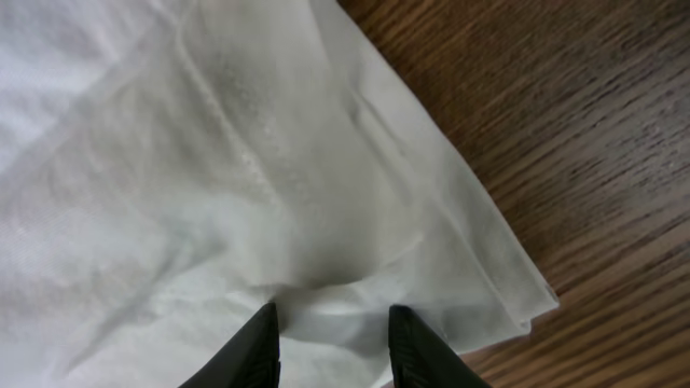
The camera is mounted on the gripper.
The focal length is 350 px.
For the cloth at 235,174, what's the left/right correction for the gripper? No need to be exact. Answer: Roughly 1 in to the left.
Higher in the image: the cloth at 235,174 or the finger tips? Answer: The cloth at 235,174 is higher in the image.
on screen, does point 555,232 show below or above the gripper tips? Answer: In the image, point 555,232 is above the gripper tips.
